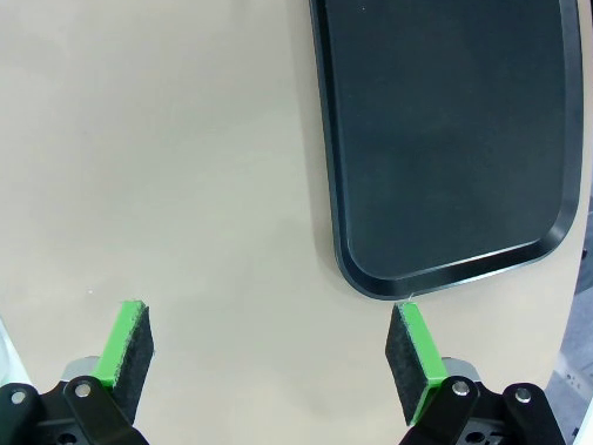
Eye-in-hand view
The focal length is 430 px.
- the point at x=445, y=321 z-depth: 39.7 centimetres
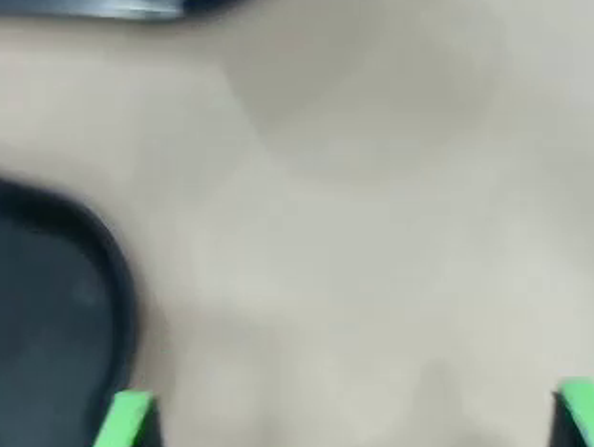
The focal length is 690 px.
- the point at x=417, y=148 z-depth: 25.1 centimetres
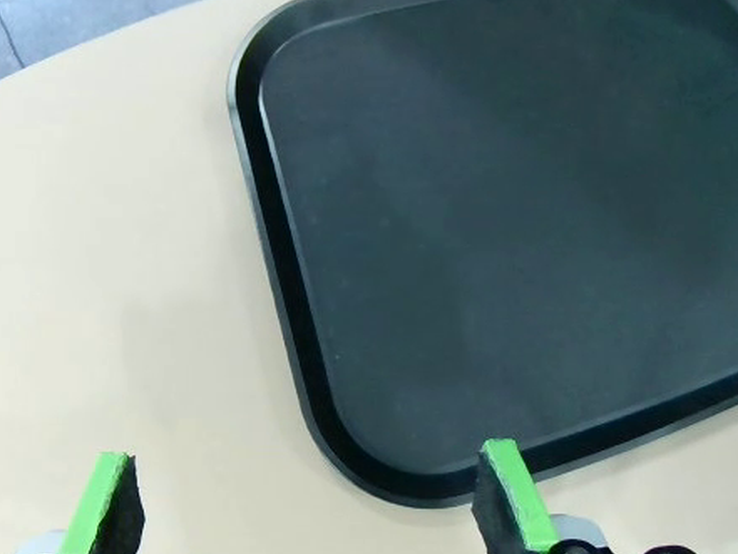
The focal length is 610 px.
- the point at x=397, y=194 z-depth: 29.2 centimetres
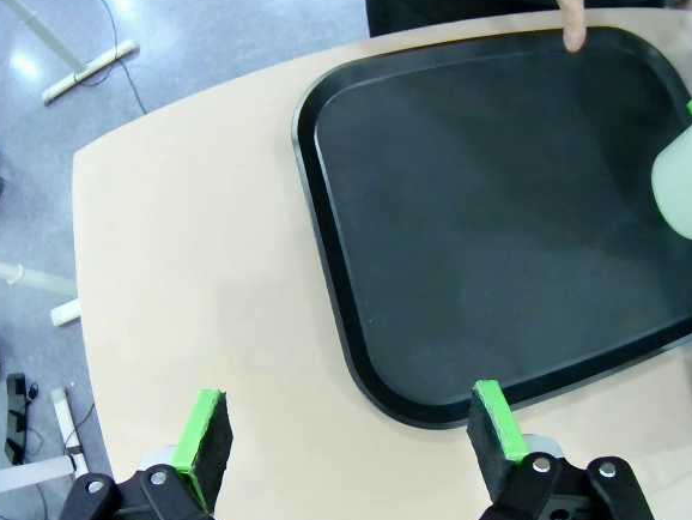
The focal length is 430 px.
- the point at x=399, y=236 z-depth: 28.6 centimetres
